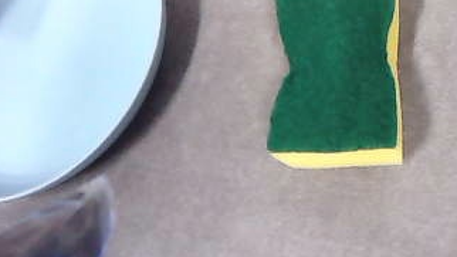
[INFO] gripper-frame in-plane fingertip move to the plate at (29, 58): left 19.6 cm, then down 7.1 cm
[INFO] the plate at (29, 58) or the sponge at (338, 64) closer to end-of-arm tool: sponge
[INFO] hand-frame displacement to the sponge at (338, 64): right 0.8 cm, then down 3.7 cm, then forward 18.4 cm
